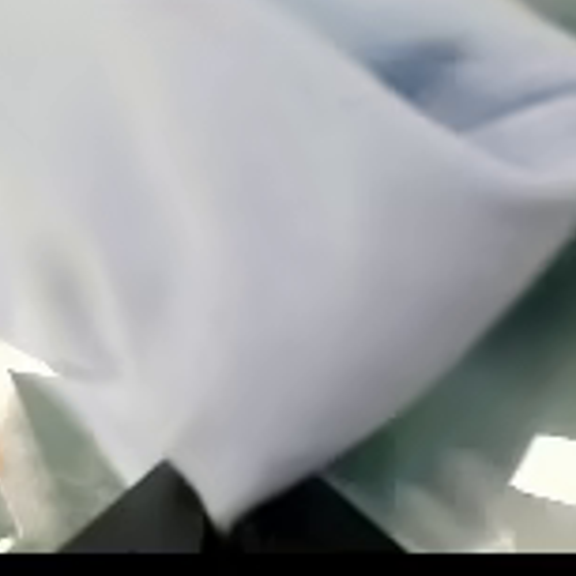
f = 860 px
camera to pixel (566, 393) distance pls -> The depth at pixel (566, 393) is 160 millimetres.
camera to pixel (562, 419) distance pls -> The depth at pixel (562, 419) is 163 millimetres.
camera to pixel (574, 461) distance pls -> The depth at pixel (574, 461) is 164 millimetres.
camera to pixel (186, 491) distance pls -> The depth at pixel (186, 491) is 153 millimetres.
